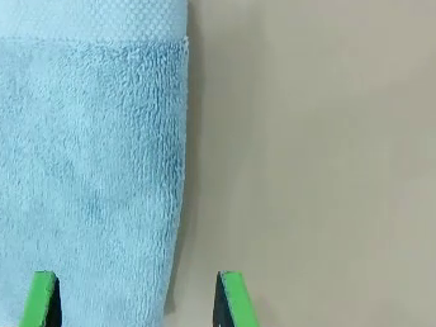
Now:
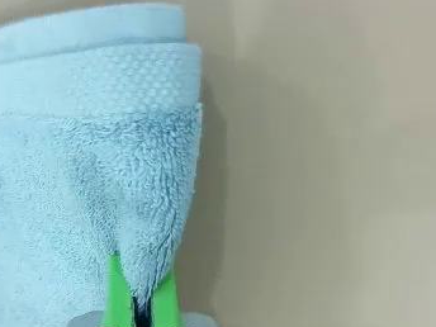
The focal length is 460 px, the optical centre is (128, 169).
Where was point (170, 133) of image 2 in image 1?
moved
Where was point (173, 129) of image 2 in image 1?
moved
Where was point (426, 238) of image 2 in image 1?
out of view
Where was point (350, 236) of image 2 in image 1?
out of view
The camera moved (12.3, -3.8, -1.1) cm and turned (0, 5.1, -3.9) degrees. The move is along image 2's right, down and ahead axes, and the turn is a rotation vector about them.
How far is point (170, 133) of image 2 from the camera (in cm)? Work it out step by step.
Same point in image 1: it moved, so can't triangulate
Depth: about 12.6 cm
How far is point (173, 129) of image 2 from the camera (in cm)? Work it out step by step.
Same point in image 1: it moved, so can't triangulate
Depth: about 12.6 cm
